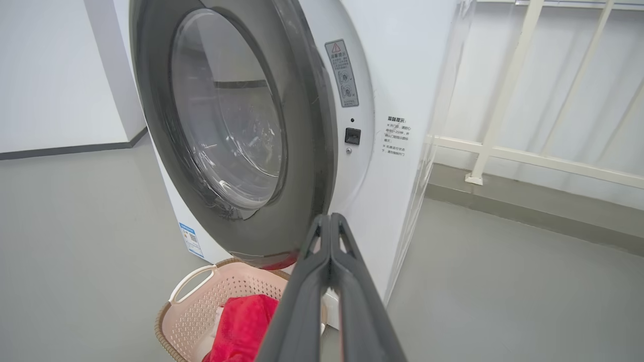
Checking: how far is the point at [51, 17] from my camera right now?
Answer: The depth is 1113 millimeters.
Checking: how far is the point at [168, 199] from my camera right now?
Answer: The depth is 1017 millimeters.
Checking: how far is the point at [57, 251] from my camera right now?
Answer: The depth is 756 millimeters.
Checking: how far is the point at [78, 301] from my camera right now?
Answer: The depth is 600 millimeters.
Checking: how far is the point at [182, 28] from my camera right now?
Answer: The depth is 381 millimeters.
Checking: how far is the point at [158, 119] from my camera right now?
Answer: The depth is 487 millimeters.
Does the gap between the lens and the point at [168, 237] exceed 2000 millimeters? Write 1 for yes and 0 for no.
Answer: 0
The point at [78, 301] to the point at [57, 251], how far?
Answer: 288 millimeters
